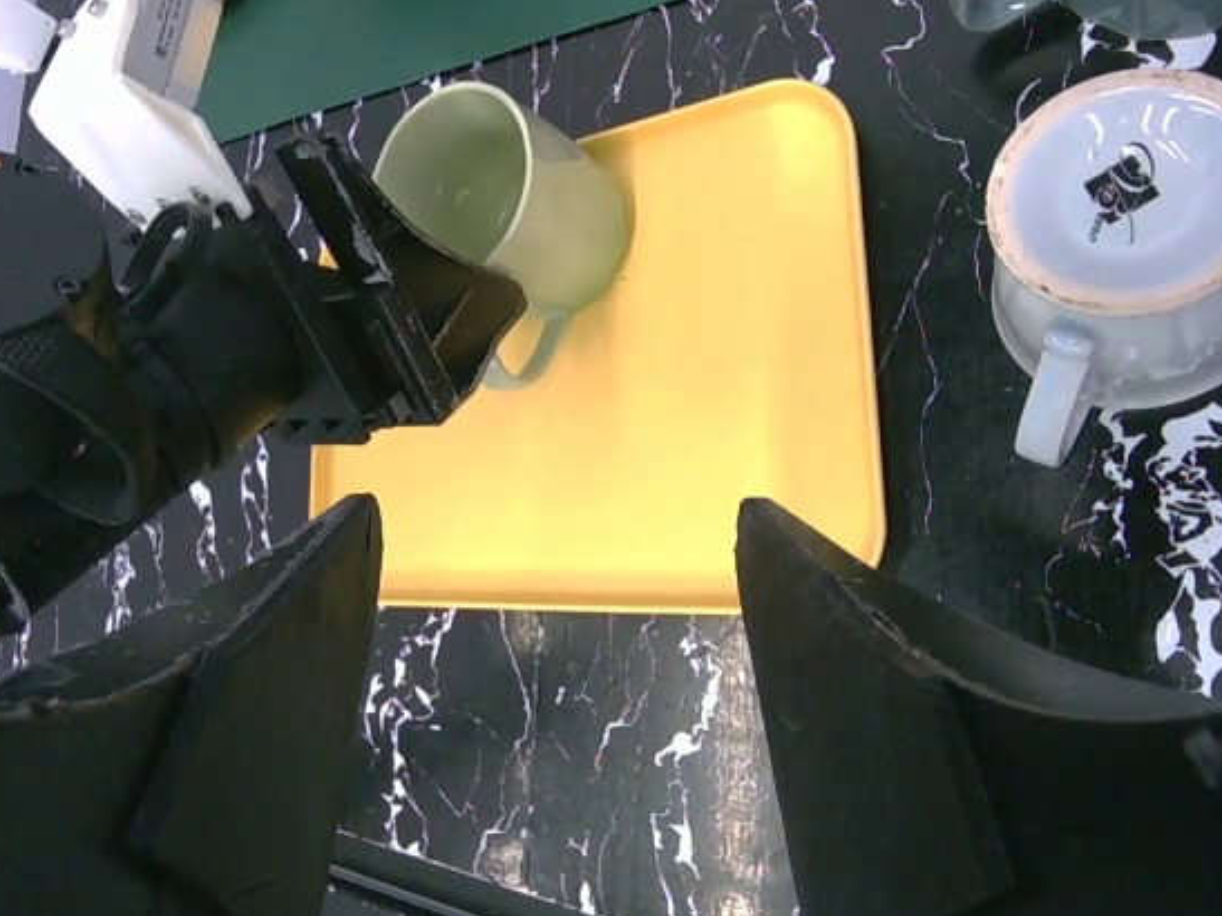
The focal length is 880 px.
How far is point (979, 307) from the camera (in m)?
0.326
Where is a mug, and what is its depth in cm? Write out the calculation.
Position in the image: (481, 177)
Edge pixels: (443, 87), (571, 320)
Apparent span = √((571 - 443)² + (320 - 87)²) = 266 px
Real span ≈ 11.6 cm
Distance = focal length × real span / apparent span = 880 × 11.6 / 266 = 38.4 cm
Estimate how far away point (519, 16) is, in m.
0.469
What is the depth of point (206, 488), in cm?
55.9
